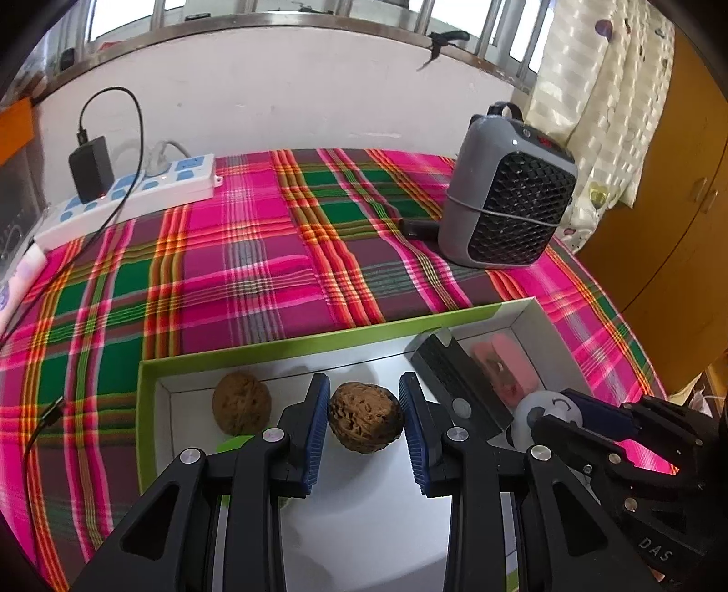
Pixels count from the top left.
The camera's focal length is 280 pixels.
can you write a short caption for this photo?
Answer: a black robot gripper with a walnut between its fingers, above a white box on a bright plaid tablecloth.
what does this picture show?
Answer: it shows a gripper with a walnut between its fingers over an open box of small objects, on a table covered with a pink and green plaid cloth.
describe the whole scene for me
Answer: a black gripper reaches over a white box with a green rim, with a walnut between its fingers and another walnut, a white ball with a face and a few other small things in the box. the box is on a colorful plaid tablecloth, with a grey heater and a white power strip behind it. there's a white wall with windows at the back, and a patterned curtain and wooden cabinet on the right.
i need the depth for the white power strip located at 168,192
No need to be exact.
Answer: 8 inches
